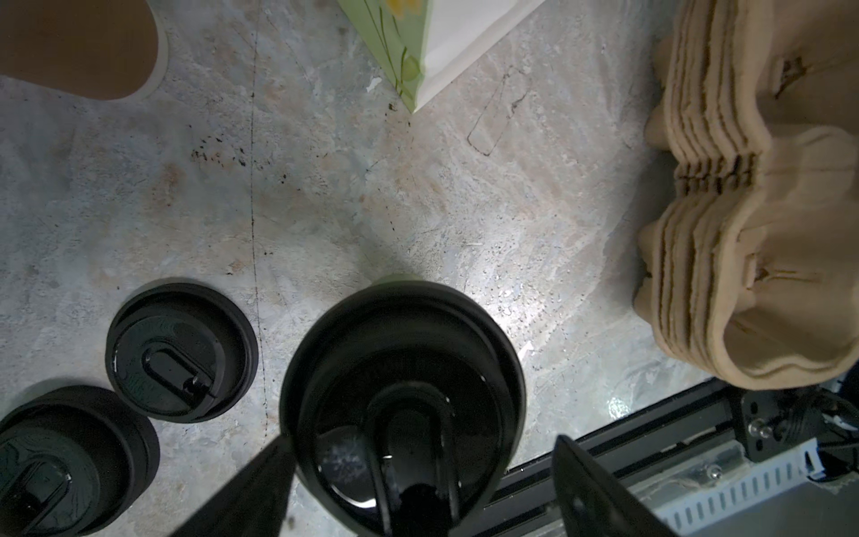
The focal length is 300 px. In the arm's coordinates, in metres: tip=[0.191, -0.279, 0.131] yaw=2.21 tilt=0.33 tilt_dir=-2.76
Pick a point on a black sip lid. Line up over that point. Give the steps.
Black sip lid: at (404, 408)
Where the gripper would land: (420, 450)
Gap right in the picture ≈ -0.005 m
Gap up in the picture ≈ 0.014 m
Picture right, in the arm's axes = (cos(yaw), sin(yaw)) = (cos(2.21), sin(2.21)) = (-0.597, 0.803)
Picture up, in the arm's axes = (-sin(yaw), cos(yaw)) = (-0.803, -0.597)
Move = gap right × picture right + gap up × picture up = -0.005 × (-0.597, 0.803) + 0.014 × (-0.803, -0.597) = (-0.008, -0.012) m
Goal = tip + move = (0.191, -0.279) + (-0.008, -0.012) = (0.183, -0.291) m
Length of the move = √((-0.008)² + (-0.012)²) = 0.014 m
Lined up before moving (within 0.02 m)? 0.014 < 0.02, so yes
